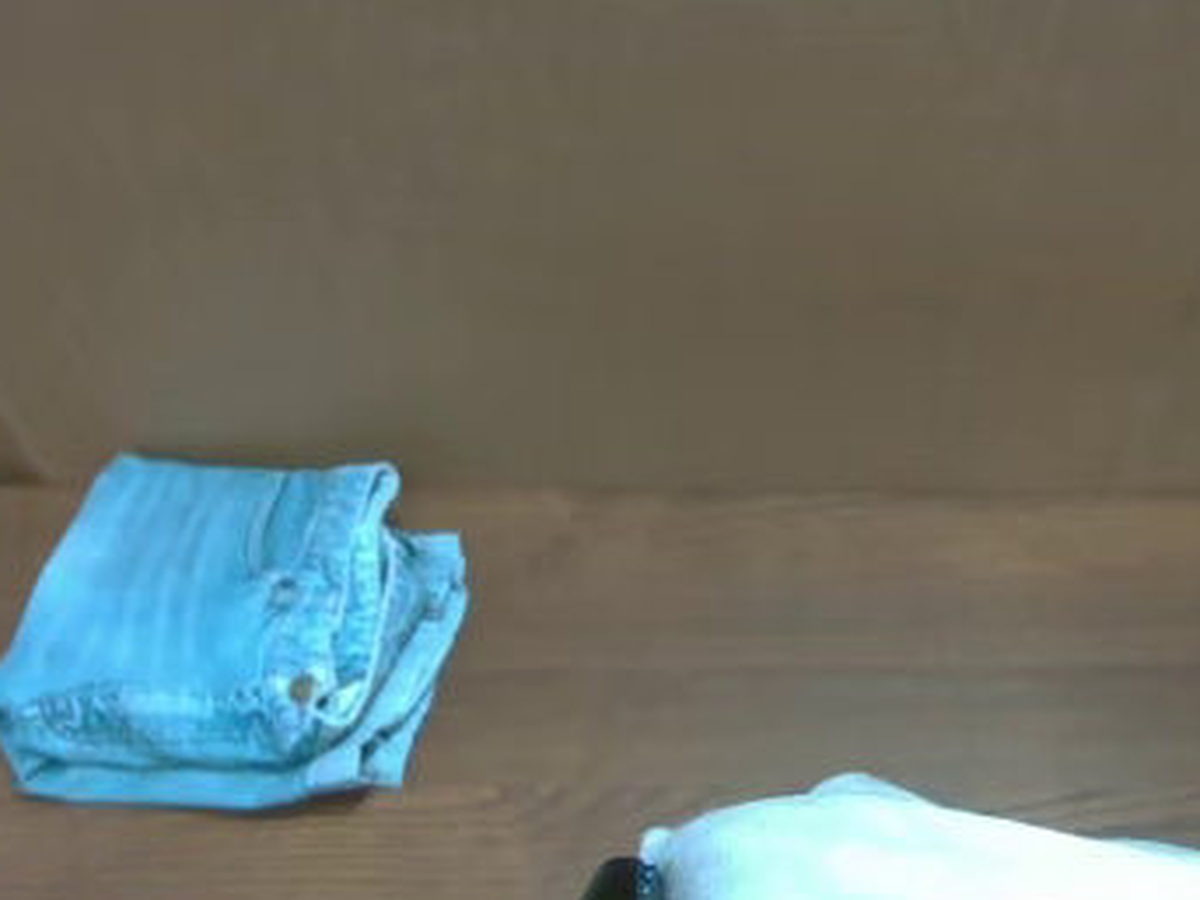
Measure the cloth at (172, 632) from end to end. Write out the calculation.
Real span ≈ 26.7 cm
Edge pixels: (22, 626), (448, 643)
Span in the image = √((448 - 22)² + (643 - 626)²) = 426 px
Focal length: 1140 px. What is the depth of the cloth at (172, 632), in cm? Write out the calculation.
Distance = focal length · real span / span in the image = 1140 · 26.7 / 426 = 71.5 cm
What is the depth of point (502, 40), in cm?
58.3
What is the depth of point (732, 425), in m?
0.812
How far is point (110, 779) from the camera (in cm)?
68.2
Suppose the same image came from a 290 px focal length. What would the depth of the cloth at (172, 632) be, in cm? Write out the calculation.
Distance = focal length · real span / span in the image = 290 · 26.7 / 426 = 18.2 cm
